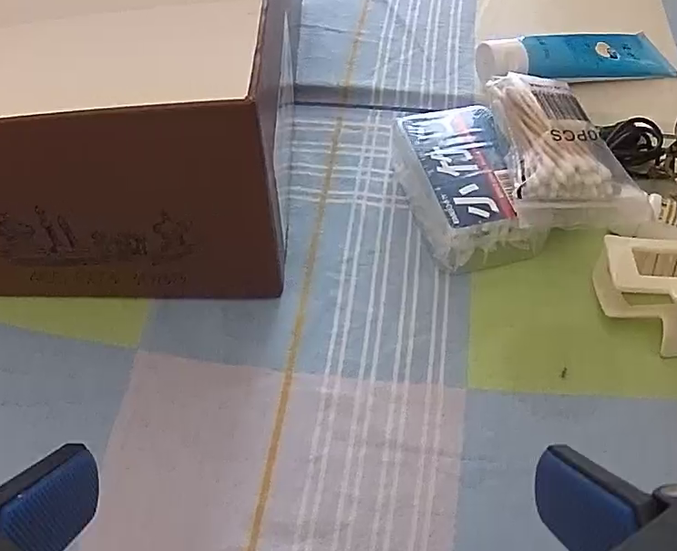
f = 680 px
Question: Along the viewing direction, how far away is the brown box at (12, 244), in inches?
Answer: ~10.7in

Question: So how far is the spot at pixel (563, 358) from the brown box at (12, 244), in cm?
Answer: ~24.5cm

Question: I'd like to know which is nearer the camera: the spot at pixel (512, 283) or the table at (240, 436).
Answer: The table at (240, 436)

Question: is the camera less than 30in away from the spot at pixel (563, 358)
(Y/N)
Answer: Y

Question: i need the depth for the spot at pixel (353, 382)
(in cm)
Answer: ~27.8cm

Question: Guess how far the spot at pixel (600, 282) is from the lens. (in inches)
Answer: ~11.6in

